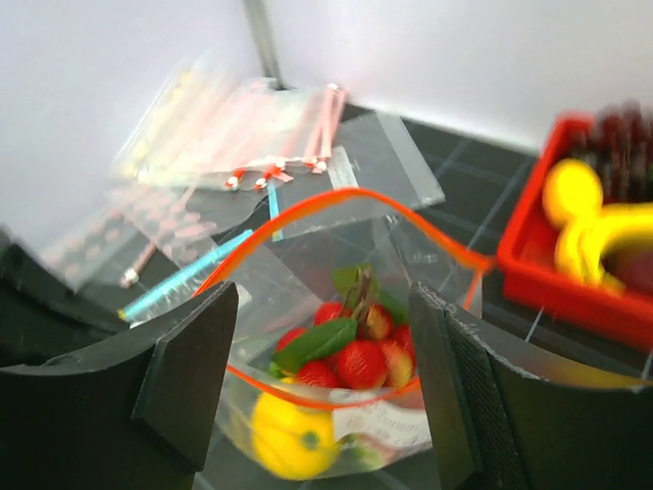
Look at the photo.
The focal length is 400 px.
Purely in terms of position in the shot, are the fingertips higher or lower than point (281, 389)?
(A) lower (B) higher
B
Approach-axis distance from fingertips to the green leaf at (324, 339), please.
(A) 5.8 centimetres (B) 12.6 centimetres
A
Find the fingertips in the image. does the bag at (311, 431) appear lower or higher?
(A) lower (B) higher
A
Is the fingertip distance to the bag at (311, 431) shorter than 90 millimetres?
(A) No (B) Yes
A
